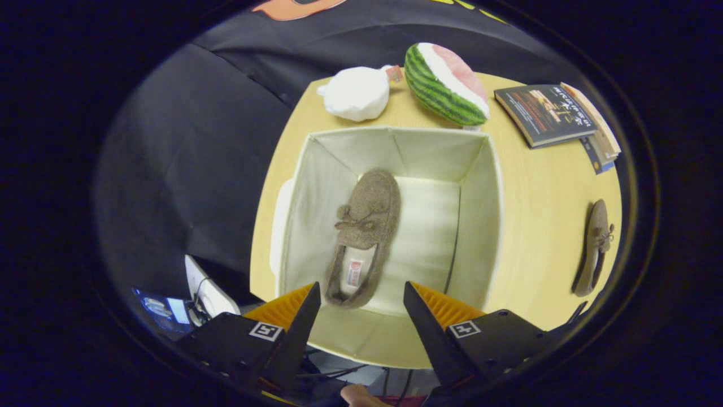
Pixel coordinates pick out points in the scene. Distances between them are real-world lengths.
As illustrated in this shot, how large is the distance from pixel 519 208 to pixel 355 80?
0.417 m

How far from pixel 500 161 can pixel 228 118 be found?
3.048 ft

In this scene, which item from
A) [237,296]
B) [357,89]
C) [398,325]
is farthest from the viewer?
[237,296]

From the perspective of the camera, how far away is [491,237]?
0.411 feet

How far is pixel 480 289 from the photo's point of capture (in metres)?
0.116

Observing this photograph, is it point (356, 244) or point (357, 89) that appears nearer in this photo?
point (356, 244)

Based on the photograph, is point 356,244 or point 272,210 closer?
point 356,244

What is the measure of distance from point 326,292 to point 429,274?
0.157m

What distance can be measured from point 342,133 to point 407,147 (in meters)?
0.075

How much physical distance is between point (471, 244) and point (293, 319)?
0.626 feet

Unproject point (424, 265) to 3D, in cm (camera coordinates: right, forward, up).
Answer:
(8.8, 25.5, -10.3)

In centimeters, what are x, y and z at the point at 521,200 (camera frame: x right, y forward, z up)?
(28.0, 23.8, 1.3)

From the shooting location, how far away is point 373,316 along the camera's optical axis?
23.7 centimetres

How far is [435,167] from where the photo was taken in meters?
0.230

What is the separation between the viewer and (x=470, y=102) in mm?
207

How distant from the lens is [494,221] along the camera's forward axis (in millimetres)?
123

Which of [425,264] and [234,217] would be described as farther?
[234,217]

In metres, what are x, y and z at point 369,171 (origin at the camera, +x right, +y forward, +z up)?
(0.005, 0.286, 0.065)

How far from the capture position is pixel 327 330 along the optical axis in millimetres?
175

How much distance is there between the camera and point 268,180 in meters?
0.430

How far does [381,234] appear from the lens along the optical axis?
9.24 inches

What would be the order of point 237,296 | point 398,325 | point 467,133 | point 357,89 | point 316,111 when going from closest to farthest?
point 467,133 → point 398,325 → point 357,89 → point 316,111 → point 237,296

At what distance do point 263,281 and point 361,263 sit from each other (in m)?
0.282
